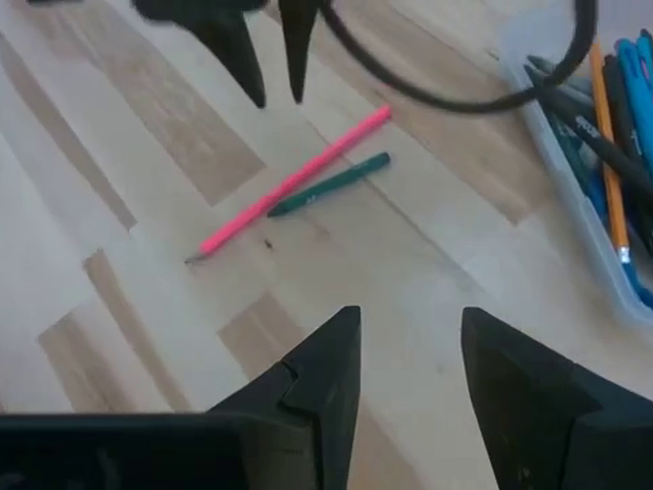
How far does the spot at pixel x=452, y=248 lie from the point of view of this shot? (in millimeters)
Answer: ~263 mm.
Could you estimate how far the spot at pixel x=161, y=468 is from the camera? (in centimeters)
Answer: ~3.7 cm.
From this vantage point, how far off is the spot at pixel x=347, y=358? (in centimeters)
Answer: ~7.8 cm.
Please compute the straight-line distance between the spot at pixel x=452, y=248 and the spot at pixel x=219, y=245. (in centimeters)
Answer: ~14.7 cm.
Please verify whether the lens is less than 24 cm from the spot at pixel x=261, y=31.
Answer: No.
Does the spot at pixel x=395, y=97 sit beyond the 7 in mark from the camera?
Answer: Yes.
